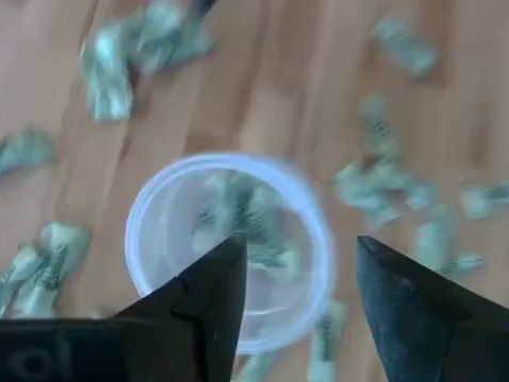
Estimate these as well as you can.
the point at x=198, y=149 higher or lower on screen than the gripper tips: Higher.
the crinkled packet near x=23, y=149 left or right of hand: Left.
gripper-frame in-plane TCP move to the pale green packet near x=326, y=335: Right by 29 millimetres, then down by 137 millimetres.
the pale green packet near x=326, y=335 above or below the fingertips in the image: Below.
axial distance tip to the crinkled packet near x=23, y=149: 141 millimetres.
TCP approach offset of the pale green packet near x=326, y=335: 114 millimetres.
